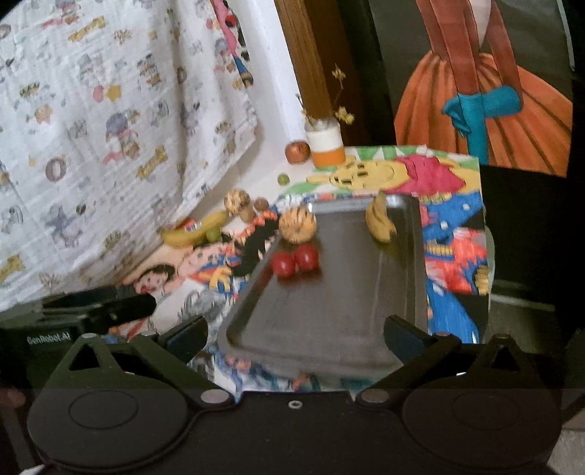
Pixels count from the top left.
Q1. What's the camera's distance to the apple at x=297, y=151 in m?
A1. 0.670

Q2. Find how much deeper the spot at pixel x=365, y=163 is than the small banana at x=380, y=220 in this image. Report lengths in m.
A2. 0.256

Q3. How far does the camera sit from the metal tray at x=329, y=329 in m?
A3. 0.262

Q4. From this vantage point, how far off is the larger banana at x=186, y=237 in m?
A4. 0.456

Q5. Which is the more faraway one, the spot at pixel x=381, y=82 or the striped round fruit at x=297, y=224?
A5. spot at pixel x=381, y=82

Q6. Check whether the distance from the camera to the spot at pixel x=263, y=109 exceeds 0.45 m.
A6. Yep

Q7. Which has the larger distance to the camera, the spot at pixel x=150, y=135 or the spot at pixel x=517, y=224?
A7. spot at pixel x=517, y=224

